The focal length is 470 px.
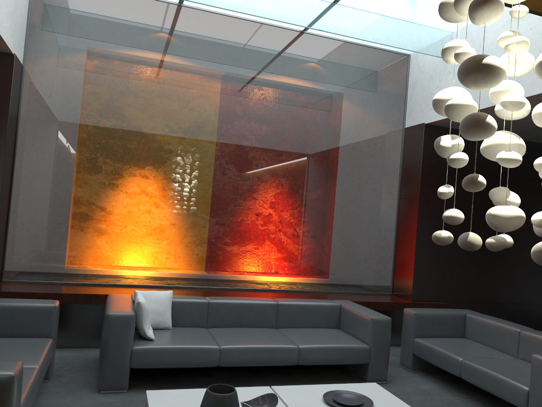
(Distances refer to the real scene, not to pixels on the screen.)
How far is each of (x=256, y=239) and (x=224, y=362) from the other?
217 cm

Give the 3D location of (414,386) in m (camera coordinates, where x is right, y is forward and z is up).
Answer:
(1.43, 4.68, -1.82)

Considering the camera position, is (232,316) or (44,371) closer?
(44,371)

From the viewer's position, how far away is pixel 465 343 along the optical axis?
5.00m

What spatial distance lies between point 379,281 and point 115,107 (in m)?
4.20

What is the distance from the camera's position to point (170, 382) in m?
4.24

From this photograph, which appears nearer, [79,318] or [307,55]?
[79,318]

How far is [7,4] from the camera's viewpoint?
4.39 meters

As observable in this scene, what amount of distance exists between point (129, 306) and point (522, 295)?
5.64 meters

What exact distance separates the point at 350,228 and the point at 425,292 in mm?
1324

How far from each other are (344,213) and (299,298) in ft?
4.65

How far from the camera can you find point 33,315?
3.95 meters

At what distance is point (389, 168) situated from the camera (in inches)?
265

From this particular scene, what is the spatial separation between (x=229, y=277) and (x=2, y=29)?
11.9ft

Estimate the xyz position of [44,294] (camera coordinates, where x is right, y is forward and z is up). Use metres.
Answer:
(-2.31, 4.80, -0.93)

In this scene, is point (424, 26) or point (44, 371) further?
point (424, 26)

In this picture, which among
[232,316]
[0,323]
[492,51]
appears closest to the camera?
[0,323]

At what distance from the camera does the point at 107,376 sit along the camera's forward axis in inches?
152

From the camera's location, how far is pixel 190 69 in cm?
585

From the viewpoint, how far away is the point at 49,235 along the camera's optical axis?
5338 millimetres

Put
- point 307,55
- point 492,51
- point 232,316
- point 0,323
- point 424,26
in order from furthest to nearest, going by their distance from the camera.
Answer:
point 307,55
point 424,26
point 492,51
point 232,316
point 0,323

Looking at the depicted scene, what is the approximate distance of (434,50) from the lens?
5.88 metres

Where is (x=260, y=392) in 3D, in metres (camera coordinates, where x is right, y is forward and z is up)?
(-0.09, 3.76, -1.52)
